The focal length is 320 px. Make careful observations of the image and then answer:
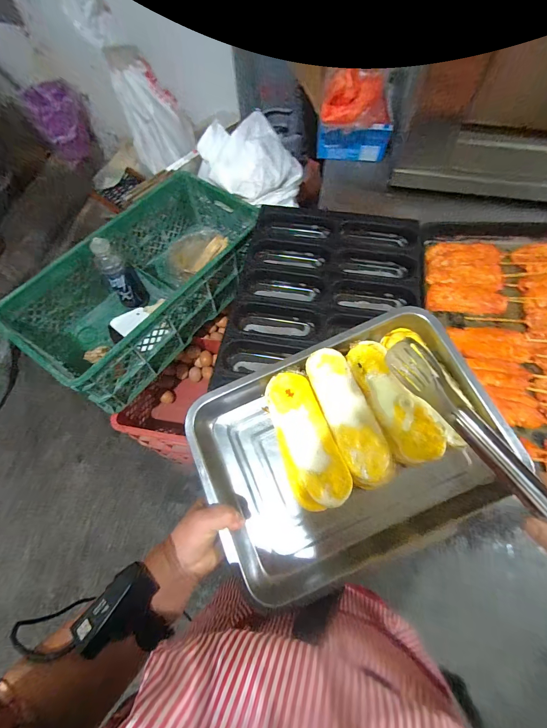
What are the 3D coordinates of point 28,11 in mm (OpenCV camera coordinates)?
(-1164, -1681, 1615)

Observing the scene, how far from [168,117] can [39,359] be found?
143.5 centimetres

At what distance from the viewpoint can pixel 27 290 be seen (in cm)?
80.7

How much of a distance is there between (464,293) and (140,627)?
0.802 metres

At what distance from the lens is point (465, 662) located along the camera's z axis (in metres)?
0.997

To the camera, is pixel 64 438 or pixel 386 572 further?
pixel 64 438

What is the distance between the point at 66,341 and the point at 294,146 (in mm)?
1017

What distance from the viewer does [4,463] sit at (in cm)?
135.1

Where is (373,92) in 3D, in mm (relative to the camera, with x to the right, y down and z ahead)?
(275, -741, 881)

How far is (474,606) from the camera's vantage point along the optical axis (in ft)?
3.416

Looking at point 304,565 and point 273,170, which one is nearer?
point 304,565

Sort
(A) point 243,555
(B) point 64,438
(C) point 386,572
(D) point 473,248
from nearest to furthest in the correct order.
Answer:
1. (A) point 243,555
2. (D) point 473,248
3. (C) point 386,572
4. (B) point 64,438

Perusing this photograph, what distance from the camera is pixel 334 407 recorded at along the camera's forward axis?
14.22 inches

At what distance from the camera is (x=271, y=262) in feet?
2.499

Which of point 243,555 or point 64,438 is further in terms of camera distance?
point 64,438

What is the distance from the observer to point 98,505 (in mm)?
1247

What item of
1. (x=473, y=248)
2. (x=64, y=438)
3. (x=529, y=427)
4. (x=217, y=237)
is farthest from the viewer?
(x=64, y=438)

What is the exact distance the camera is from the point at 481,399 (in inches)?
14.21

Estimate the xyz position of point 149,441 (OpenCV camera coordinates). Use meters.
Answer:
(-0.365, 0.233, 0.948)

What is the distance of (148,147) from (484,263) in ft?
5.181

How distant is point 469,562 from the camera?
109.1 cm

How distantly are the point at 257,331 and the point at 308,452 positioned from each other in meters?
0.389

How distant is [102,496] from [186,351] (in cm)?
72.5
